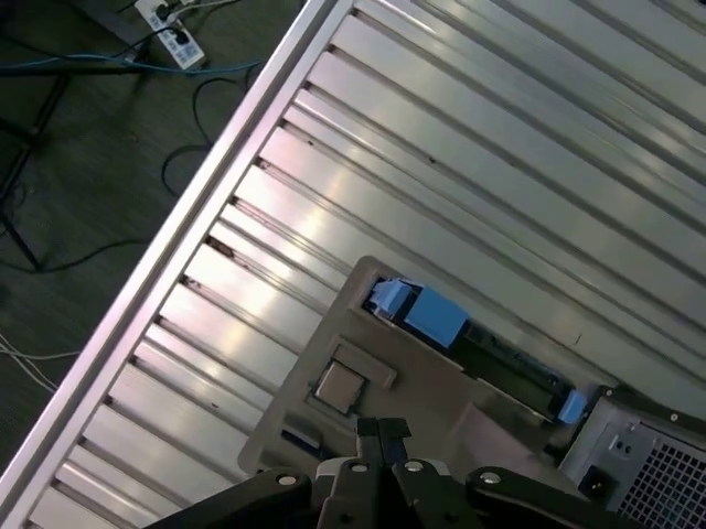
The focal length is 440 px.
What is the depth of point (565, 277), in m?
0.38
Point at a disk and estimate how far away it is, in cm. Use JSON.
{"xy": [502, 365], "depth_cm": 22.2}
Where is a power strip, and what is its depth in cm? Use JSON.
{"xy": [178, 45], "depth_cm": 121.2}
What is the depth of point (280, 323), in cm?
37.4
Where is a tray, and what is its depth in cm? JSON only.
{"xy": [441, 386], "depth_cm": 36.7}
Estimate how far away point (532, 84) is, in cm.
39.1
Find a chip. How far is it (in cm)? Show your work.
Location: (340, 384)
Opposite edges: (328, 405), (350, 369)
Size in the image = √((350 − 328)² + (405 − 369)²) = 42 px
Actual size ≈ 3.3 cm
Depth = focal length × actual size / size in the image = 440 × 3.3 / 42 = 34.6 cm
